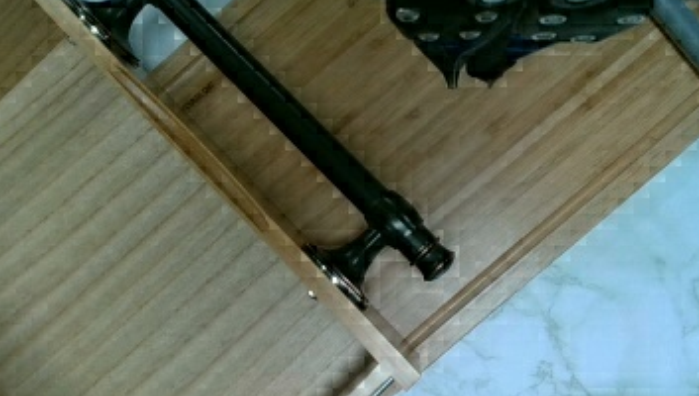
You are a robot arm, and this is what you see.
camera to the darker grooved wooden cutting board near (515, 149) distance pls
42.2 cm
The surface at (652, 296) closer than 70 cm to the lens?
Yep
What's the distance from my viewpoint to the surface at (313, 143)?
37.6 cm
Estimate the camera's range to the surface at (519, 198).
41.9 cm
